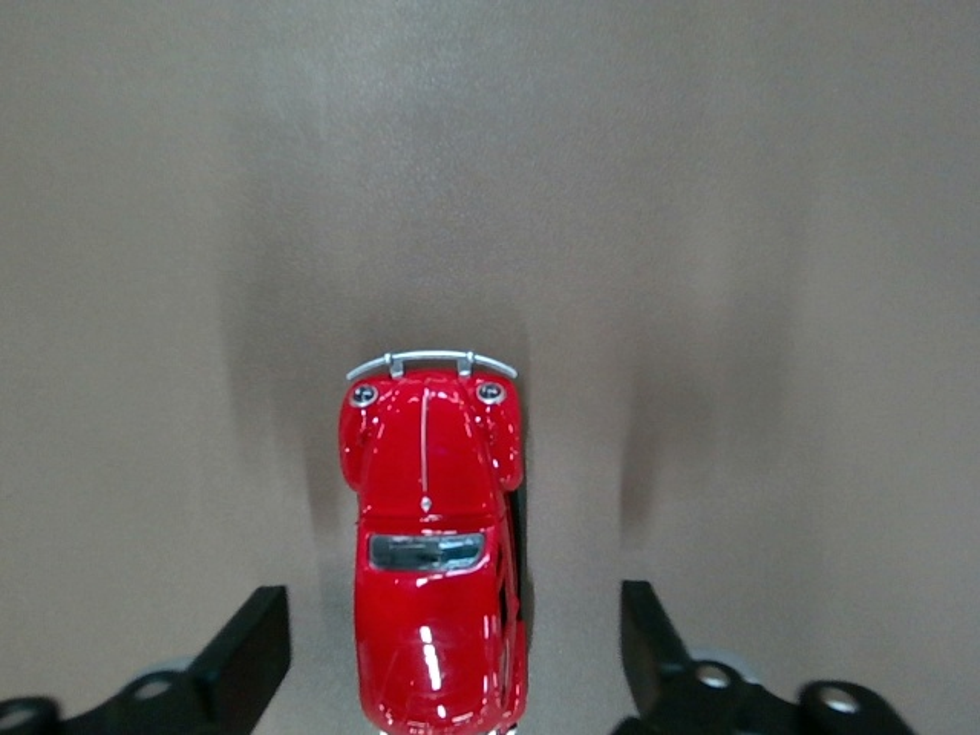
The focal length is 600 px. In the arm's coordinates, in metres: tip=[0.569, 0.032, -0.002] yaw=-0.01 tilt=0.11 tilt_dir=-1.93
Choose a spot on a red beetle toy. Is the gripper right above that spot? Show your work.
Red beetle toy: pixel (437, 542)
Spot straight below the gripper: (457, 598)
Offset right in the picture ≈ -0.001 m
Offset up in the picture ≈ 0.029 m
Picture right, in the arm's axes = (cos(yaw), sin(yaw)) = (cos(-0.01), sin(-0.01)) = (1.000, -0.010)
Picture up, in the arm's axes = (-sin(yaw), cos(yaw)) = (0.010, 1.000)
Move = offset right × picture right + offset up × picture up = -0.001 × (1.000, -0.010) + 0.029 × (0.010, 1.000) = (-0.001, 0.029) m
Goal = tip + move = (0.569, 0.032) + (-0.001, 0.029) = (0.568, 0.061) m
Length of the move = √((-0.001)² + 0.029²) = 0.029 m
Lined up (within 0.02 m)? 0.029 ≥ 0.02, so no
